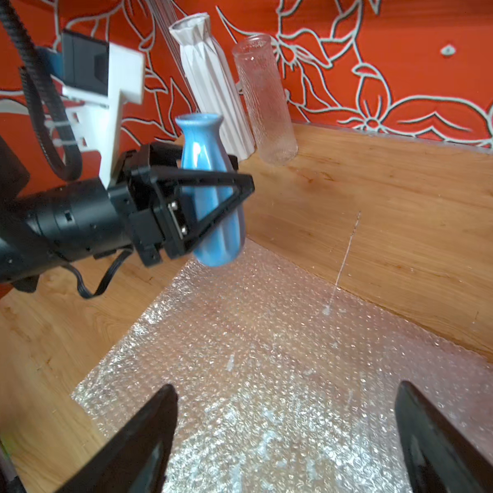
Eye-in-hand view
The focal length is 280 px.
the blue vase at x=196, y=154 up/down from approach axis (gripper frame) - Up: 45 mm
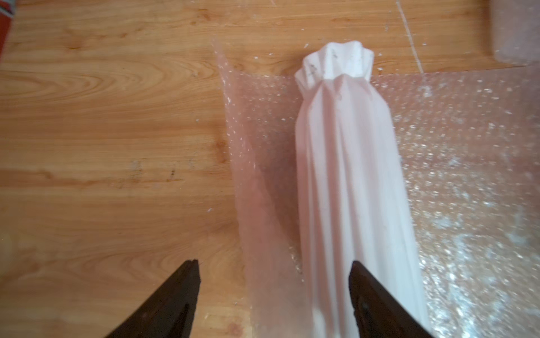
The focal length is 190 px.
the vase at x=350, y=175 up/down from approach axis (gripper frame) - Up: 27 mm
